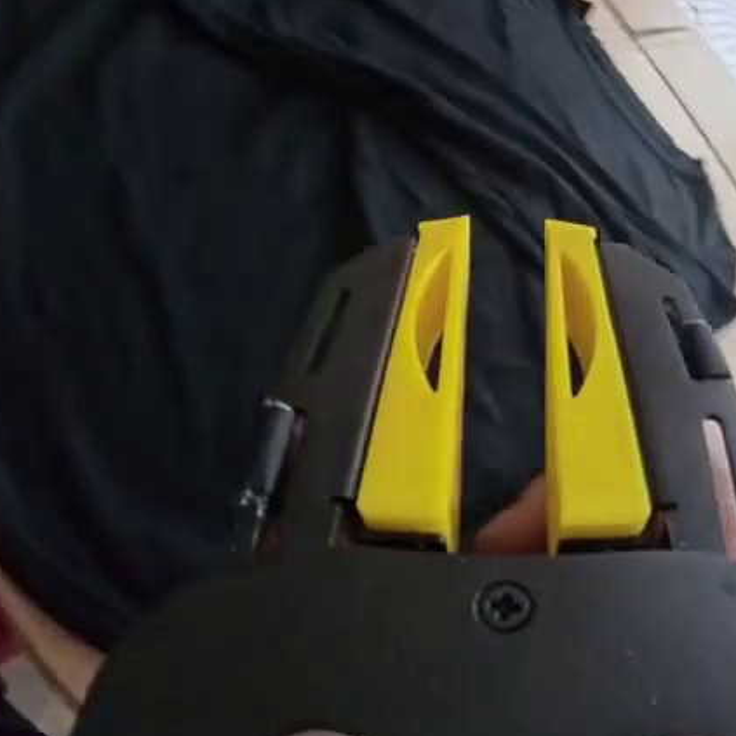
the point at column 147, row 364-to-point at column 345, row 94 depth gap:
7 centimeters
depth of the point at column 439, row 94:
42 centimeters
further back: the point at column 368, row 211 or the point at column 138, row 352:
the point at column 368, row 211
